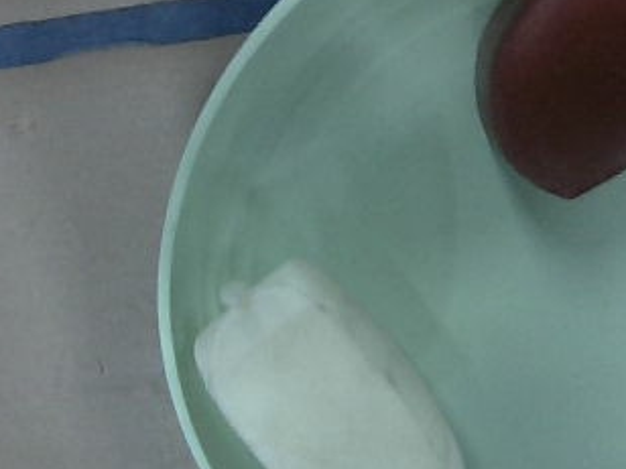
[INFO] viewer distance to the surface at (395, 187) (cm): 23
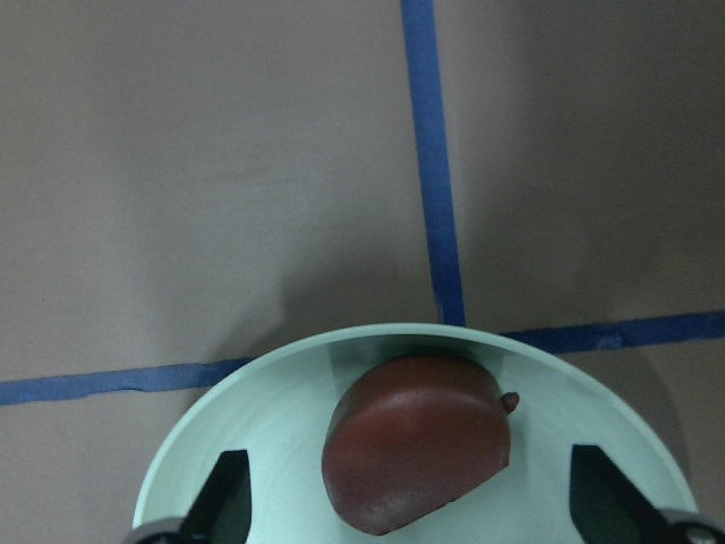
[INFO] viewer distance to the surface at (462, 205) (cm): 18
